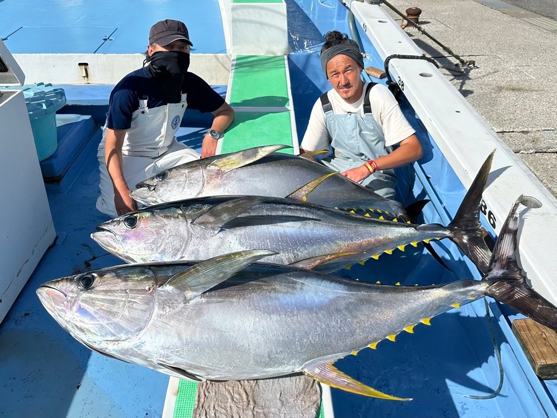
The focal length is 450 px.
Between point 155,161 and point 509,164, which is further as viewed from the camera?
point 155,161

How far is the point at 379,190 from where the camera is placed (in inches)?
119

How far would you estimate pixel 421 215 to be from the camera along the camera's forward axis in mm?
3098

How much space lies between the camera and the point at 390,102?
301cm

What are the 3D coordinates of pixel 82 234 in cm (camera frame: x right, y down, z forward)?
(-144, 18, 327)

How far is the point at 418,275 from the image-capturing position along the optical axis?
287cm

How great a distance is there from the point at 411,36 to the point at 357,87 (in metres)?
7.63

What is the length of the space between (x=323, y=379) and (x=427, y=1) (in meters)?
13.5

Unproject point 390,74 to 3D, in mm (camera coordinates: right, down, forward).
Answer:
(971, -1172, 3879)

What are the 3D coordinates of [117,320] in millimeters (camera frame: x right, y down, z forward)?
(-523, 361, 1447)

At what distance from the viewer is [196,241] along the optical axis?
74.5 inches

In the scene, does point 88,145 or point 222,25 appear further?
point 222,25

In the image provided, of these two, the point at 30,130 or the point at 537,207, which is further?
the point at 30,130

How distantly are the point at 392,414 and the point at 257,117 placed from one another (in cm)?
254

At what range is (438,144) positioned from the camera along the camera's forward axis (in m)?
2.79

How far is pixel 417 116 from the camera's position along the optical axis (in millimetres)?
3635

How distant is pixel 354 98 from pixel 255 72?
203 cm

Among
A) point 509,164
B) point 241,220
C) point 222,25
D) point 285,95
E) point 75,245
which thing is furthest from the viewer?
point 222,25

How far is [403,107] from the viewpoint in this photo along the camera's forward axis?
152 inches

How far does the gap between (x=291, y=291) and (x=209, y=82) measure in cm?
457

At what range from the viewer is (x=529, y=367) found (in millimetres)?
1938

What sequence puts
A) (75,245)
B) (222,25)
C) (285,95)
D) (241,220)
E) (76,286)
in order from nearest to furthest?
(76,286) < (241,220) < (75,245) < (285,95) < (222,25)

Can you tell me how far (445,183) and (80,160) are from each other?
10.5 feet
